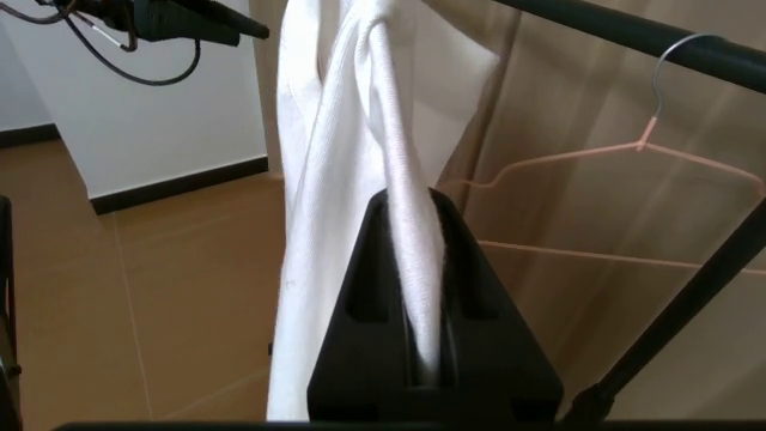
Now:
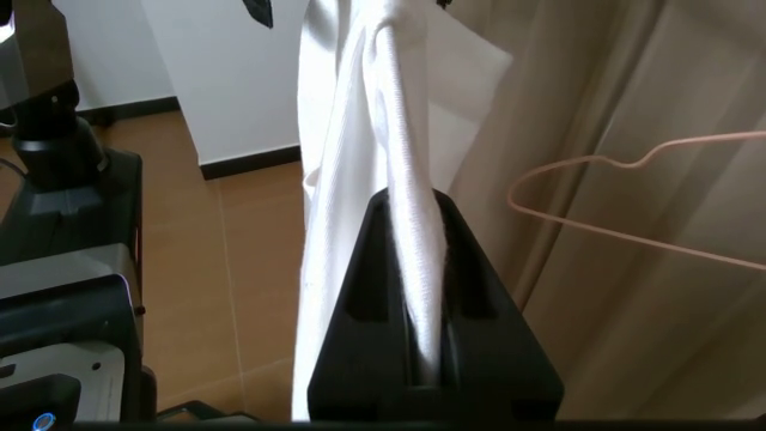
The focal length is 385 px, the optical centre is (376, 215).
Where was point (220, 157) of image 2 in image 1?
[116, 188]
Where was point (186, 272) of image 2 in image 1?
[75, 319]
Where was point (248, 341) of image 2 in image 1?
[155, 387]
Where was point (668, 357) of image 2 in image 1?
[556, 342]
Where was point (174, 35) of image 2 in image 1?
[48, 57]
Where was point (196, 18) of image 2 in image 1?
[76, 40]
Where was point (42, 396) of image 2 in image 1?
out of view
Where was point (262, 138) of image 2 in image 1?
[162, 166]
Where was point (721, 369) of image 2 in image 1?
[594, 346]
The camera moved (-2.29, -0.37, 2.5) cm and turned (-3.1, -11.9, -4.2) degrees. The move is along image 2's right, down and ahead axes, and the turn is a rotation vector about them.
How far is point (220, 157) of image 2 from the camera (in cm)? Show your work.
In image 1: (116, 188)
Lens distortion: small
Without the rotation = (116, 188) rotated by (3.1, 11.9, 4.2) degrees = (221, 156)
Shift in x = 221 - 220 = 1 px, too small to triangulate
Depth ≈ 175.1 cm
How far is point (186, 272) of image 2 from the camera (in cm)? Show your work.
In image 1: (75, 319)
Lens distortion: small
Without the rotation = (75, 319) rotated by (3.1, 11.9, 4.2) degrees = (185, 269)
Shift in y = 269 - 272 = -3 px, too small to triangulate
Depth ≈ 140.1 cm
